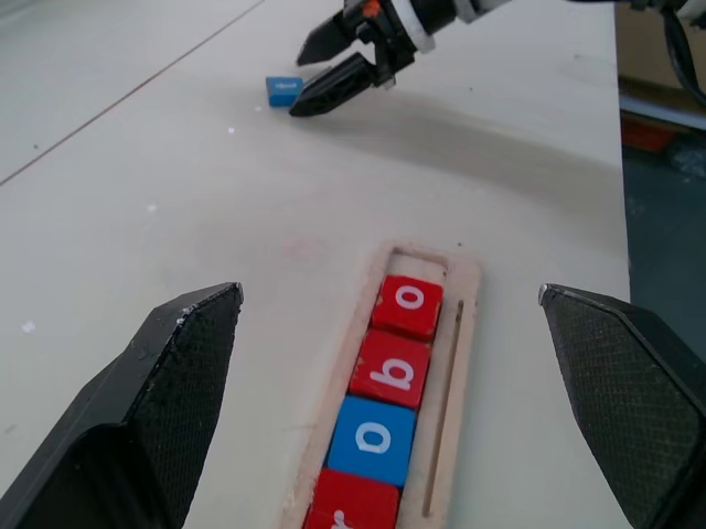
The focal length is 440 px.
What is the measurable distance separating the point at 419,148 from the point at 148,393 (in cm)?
29.0

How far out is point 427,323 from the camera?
21.0cm

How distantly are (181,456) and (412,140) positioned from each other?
0.294 m

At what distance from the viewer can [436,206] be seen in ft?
0.923

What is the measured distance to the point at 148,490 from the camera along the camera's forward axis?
0.063 metres

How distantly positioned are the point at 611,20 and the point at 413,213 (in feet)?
1.493

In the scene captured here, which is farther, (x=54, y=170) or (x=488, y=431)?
(x=54, y=170)

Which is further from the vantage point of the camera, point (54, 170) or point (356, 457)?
point (54, 170)

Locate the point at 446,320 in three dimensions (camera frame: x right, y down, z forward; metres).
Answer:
(0.048, 0.027, 0.219)

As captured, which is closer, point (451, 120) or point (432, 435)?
point (432, 435)

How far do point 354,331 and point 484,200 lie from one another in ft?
0.456

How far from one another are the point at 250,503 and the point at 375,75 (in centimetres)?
28.3

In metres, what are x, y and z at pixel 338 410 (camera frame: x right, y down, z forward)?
(-0.006, 0.061, 0.184)

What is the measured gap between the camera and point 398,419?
0.589ft

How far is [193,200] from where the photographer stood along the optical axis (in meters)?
0.272

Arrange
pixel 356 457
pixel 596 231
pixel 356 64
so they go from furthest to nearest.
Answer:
1. pixel 356 64
2. pixel 596 231
3. pixel 356 457

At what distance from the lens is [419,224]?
0.886ft

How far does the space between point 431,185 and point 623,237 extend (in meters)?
0.127

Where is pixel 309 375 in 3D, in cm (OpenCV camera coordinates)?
(-1.9, 5.1, 20.2)

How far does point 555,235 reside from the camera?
0.890 feet

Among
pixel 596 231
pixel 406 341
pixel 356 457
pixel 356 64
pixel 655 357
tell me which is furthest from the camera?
pixel 356 64

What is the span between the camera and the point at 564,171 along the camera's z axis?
0.317 m

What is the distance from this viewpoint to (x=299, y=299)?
229 millimetres
